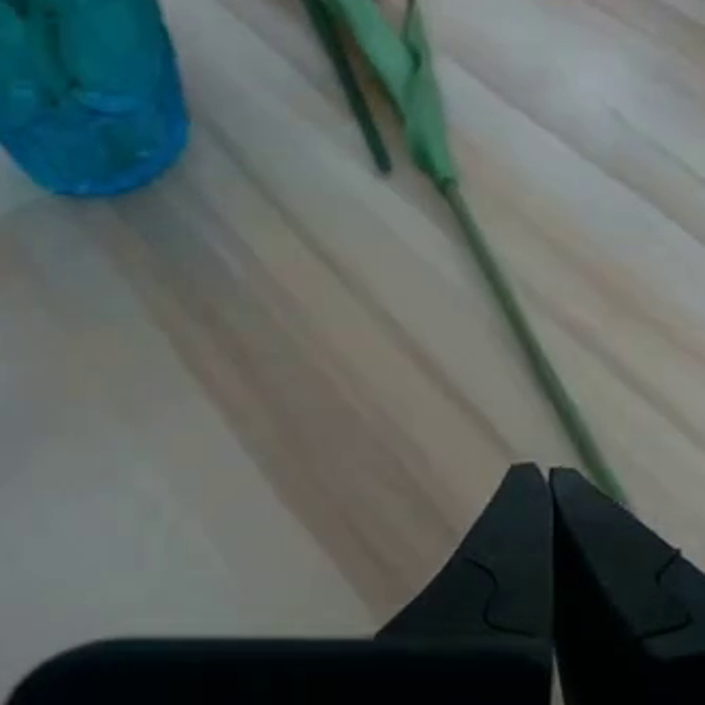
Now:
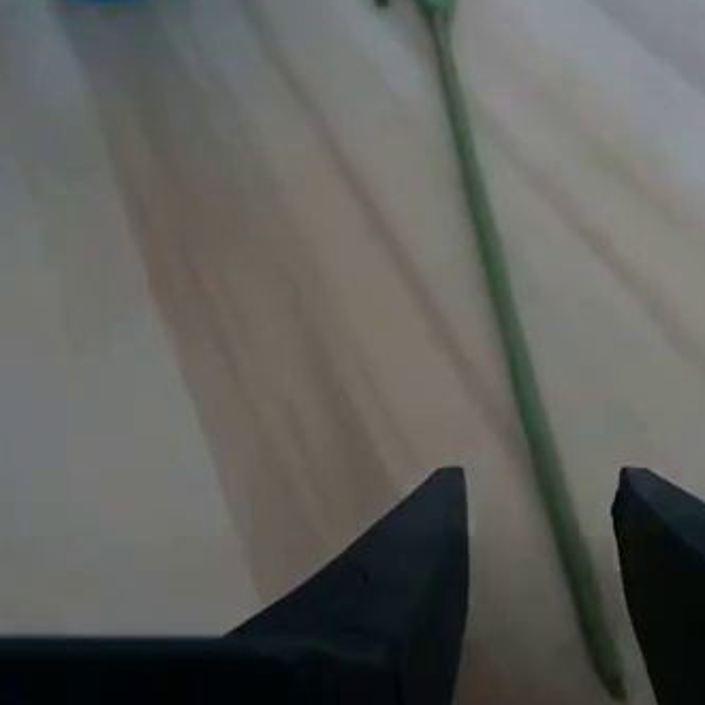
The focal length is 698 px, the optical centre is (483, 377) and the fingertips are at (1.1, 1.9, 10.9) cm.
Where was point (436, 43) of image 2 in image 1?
[457, 213]
